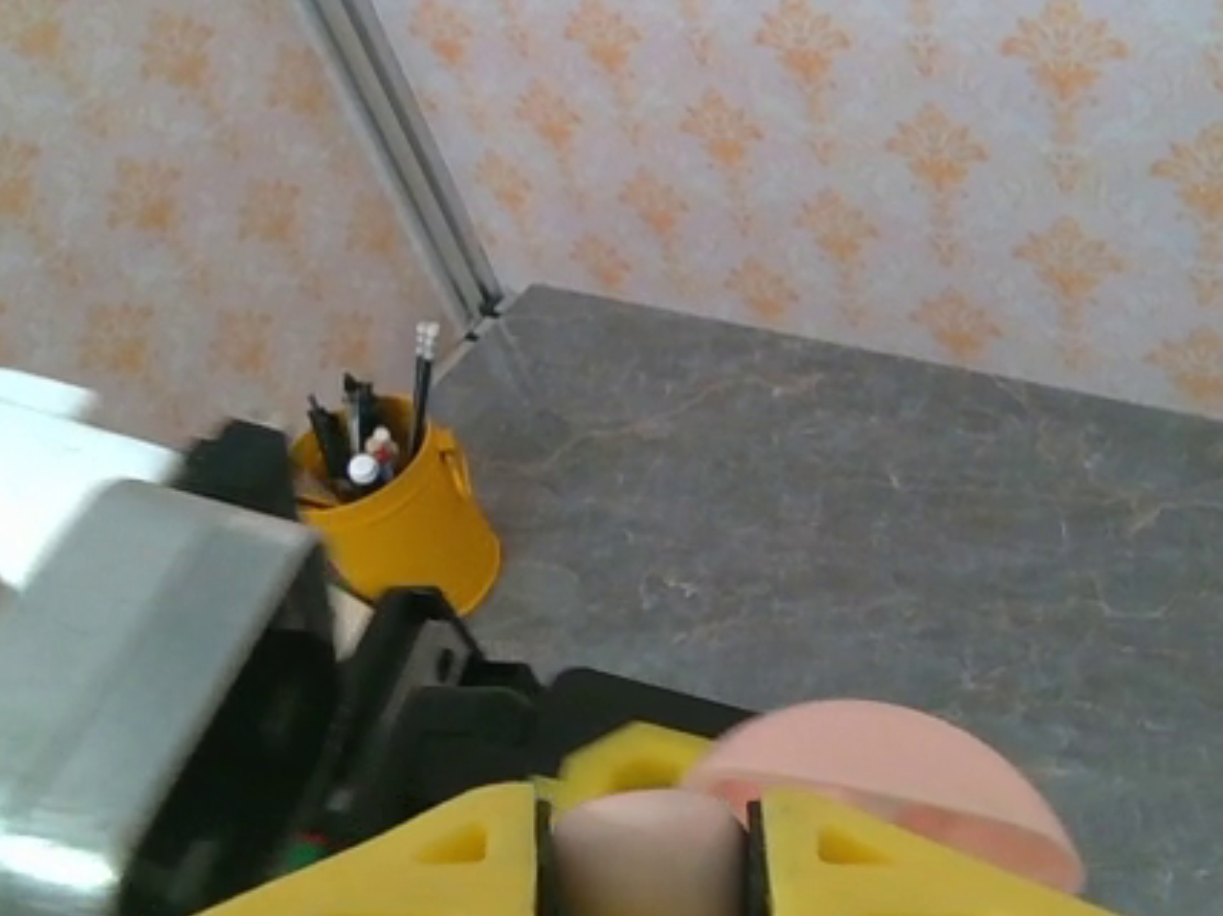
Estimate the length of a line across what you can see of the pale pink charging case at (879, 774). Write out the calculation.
Actual size ≈ 4.0 cm
Edges: (721, 738), (1054, 815)
Size in pixels = √((1054 − 721)² + (815 − 738)²) = 342 px
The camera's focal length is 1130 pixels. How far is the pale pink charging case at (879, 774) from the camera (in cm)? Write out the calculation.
Distance = focal length × actual size / size in pixels = 1130 × 4.0 / 342 = 13.2 cm
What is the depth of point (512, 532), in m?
0.72
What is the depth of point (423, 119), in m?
0.85
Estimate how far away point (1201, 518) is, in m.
0.59
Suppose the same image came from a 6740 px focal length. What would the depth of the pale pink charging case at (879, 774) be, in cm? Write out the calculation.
Distance = focal length × actual size / size in pixels = 6740 × 4.0 / 342 = 78.8 cm
